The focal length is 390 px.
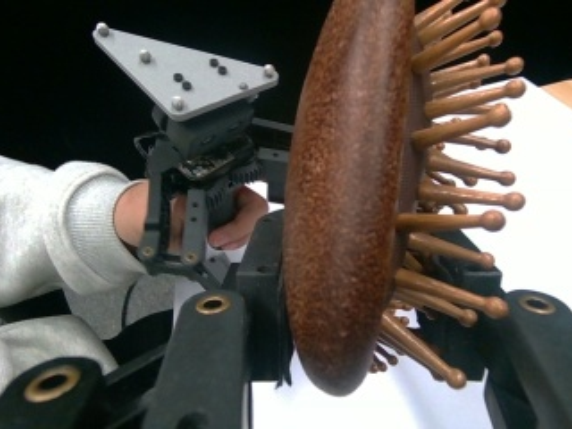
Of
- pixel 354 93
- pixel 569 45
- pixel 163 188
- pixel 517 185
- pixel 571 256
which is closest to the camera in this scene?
pixel 354 93

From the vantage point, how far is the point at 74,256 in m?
0.32

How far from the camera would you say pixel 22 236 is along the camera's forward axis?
337mm

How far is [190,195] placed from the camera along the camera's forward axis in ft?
0.75

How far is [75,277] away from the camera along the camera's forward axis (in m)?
0.33

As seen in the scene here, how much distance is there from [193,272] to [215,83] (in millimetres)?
104

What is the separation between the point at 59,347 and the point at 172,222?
207 mm

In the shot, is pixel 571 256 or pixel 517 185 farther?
pixel 517 185

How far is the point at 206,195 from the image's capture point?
0.775ft

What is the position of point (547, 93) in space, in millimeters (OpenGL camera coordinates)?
(372, 172, -521)

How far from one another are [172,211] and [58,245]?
0.460 ft

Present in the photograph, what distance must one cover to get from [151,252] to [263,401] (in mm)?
140

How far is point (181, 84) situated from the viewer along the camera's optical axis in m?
0.21

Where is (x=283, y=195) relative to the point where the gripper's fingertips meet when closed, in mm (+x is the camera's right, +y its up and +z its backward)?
(-19, 19, -155)

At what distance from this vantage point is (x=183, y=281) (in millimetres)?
374

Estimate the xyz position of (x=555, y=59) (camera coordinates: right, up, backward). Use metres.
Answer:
(0.842, 0.485, -1.144)

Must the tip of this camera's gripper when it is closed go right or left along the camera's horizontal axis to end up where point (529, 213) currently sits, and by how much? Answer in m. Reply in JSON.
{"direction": "right", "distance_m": 0.215}

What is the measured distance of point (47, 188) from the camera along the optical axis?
0.33m

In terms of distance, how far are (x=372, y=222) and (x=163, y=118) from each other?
19.8 centimetres

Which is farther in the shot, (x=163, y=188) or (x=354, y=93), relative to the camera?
(x=163, y=188)

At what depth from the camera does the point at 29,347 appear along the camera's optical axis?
35.0cm

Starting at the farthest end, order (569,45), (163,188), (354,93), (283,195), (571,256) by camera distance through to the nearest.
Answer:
(569,45)
(571,256)
(283,195)
(163,188)
(354,93)

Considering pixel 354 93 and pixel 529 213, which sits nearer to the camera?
pixel 354 93

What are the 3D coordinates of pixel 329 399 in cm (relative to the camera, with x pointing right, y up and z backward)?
(3.1, -12.9, -26.8)

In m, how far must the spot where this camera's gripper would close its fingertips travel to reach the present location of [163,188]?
0.15

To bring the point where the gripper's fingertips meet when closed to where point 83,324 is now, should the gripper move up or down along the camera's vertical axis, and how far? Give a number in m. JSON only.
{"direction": "down", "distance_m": 0.100}

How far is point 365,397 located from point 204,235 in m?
0.16
